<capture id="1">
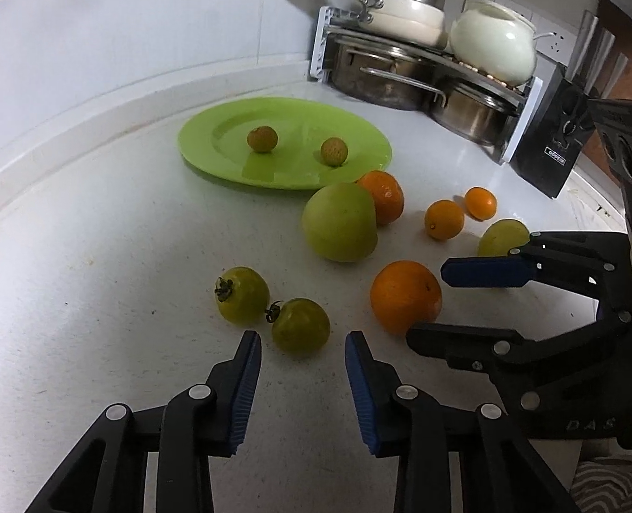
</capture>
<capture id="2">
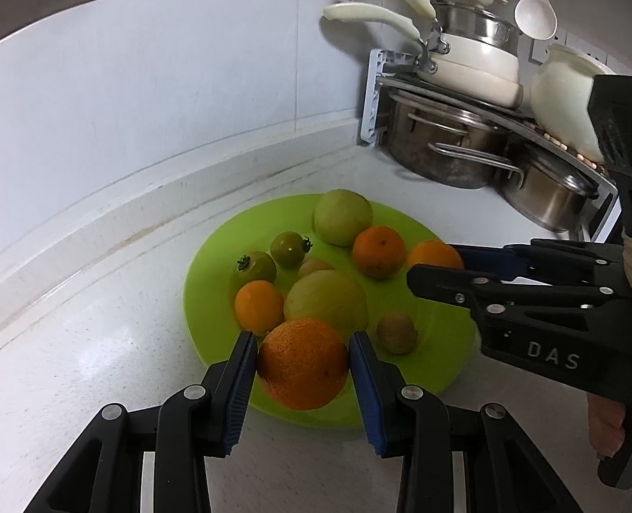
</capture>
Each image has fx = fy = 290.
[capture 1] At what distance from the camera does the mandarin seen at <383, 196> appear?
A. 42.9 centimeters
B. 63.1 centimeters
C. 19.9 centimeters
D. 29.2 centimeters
C
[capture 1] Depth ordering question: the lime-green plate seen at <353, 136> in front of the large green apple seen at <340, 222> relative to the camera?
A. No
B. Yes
A
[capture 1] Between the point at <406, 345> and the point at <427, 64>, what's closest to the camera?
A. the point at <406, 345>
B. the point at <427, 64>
A
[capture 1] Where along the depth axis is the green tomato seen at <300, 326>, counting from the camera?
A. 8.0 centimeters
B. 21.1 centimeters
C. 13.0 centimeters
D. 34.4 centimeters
C
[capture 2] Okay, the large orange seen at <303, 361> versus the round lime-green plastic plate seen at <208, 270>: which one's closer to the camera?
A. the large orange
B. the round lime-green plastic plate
A
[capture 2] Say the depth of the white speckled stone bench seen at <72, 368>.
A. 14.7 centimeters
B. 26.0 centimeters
A
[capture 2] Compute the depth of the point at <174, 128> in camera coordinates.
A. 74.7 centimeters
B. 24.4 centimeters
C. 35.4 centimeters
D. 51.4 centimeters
B
